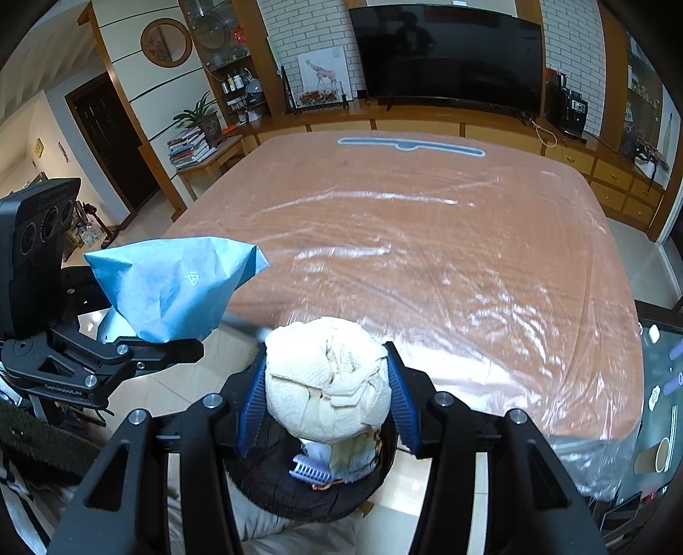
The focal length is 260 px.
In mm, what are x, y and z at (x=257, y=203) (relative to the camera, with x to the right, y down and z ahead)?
(-110, -132, 368)

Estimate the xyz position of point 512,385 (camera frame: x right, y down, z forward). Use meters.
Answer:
(0.134, 0.069, 0.153)

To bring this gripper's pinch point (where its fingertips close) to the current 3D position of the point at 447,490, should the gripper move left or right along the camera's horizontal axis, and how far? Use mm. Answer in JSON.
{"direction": "right", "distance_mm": 26}

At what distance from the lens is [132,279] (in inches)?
4.18

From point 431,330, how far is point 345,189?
22.6 centimetres

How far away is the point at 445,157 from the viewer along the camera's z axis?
1.149 ft

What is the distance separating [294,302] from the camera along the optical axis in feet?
0.79

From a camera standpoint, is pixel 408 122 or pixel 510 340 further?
pixel 408 122

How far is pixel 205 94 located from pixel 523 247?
7.632 ft

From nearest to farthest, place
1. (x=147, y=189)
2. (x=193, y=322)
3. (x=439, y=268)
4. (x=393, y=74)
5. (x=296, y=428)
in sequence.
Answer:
(x=296, y=428) → (x=193, y=322) → (x=439, y=268) → (x=393, y=74) → (x=147, y=189)

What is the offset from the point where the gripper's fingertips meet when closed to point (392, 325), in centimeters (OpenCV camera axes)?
(4.8, -1.0, 7.7)

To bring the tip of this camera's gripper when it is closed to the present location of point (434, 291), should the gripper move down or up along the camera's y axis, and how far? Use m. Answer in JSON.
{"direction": "up", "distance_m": 0.037}

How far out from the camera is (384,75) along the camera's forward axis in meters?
1.22

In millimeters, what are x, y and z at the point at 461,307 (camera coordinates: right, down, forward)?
(109, 13, 201)

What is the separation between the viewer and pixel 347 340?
0.379 ft

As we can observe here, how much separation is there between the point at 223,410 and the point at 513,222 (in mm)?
321

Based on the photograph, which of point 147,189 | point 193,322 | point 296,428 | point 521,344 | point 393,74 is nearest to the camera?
point 296,428

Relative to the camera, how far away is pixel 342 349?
0.11 metres

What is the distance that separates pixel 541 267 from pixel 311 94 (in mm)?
1946

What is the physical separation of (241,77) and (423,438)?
8.139 ft

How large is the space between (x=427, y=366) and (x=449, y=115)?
1635 millimetres

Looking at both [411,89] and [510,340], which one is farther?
[411,89]

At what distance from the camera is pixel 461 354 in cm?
17.8

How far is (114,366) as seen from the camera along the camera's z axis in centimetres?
10.8

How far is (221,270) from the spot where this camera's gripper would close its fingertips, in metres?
0.08

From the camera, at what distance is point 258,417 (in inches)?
3.47

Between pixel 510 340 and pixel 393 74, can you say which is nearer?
pixel 510 340
